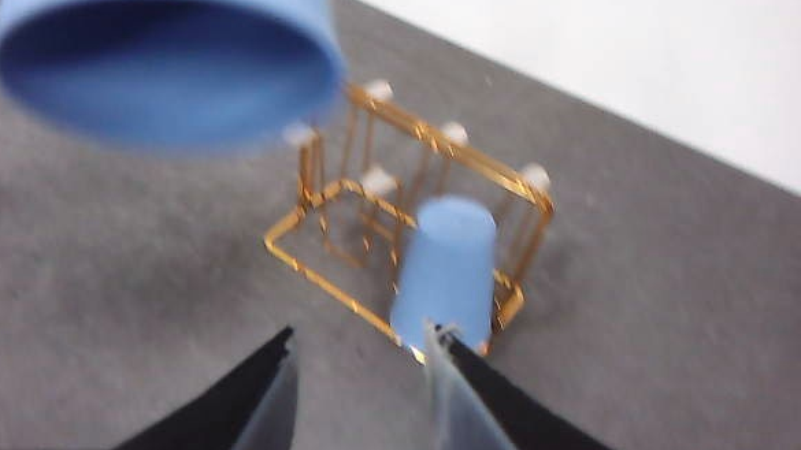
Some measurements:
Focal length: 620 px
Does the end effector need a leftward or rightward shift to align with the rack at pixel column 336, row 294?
left
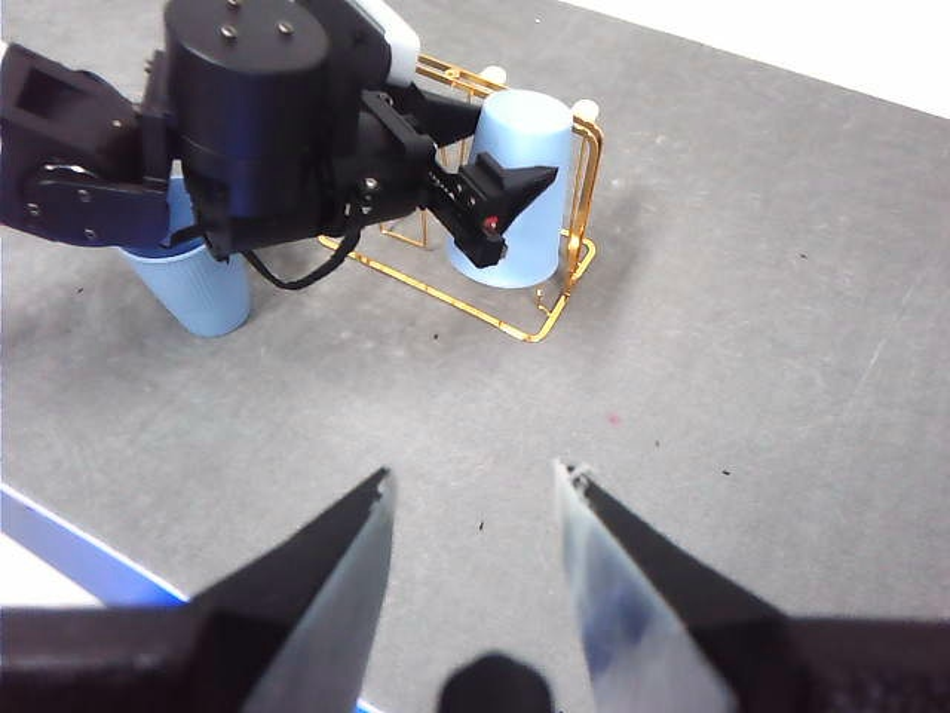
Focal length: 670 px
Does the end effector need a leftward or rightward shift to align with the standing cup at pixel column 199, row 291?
left
